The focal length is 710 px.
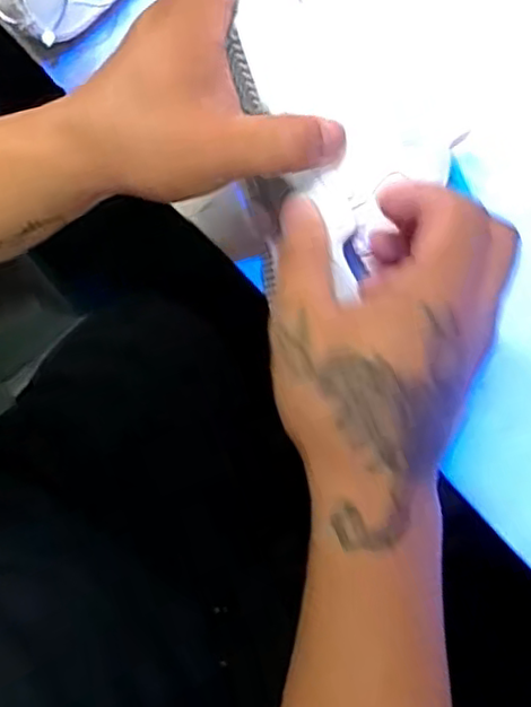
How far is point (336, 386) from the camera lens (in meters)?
0.27

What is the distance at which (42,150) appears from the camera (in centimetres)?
33.2

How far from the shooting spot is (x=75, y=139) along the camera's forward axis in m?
0.33

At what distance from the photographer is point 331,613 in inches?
11.65

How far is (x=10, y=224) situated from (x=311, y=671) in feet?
0.80

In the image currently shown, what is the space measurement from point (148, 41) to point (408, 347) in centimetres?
17.7

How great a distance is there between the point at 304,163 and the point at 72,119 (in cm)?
10.6

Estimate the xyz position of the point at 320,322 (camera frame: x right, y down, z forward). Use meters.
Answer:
(0.023, -0.013, 0.285)

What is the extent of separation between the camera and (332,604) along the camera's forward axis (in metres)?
0.30

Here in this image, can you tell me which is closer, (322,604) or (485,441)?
(322,604)

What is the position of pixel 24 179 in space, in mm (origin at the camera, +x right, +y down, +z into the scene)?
(-111, -81, 338)

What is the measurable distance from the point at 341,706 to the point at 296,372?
0.444ft

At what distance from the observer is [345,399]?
273 mm

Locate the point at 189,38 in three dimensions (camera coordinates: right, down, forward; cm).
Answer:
(-3.2, -13.6, 30.7)

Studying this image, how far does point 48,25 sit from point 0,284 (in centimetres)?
69.5

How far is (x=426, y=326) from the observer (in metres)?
0.27

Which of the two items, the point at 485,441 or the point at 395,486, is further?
the point at 485,441

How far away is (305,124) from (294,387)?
0.12m

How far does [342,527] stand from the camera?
10.65 inches

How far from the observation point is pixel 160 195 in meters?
0.34
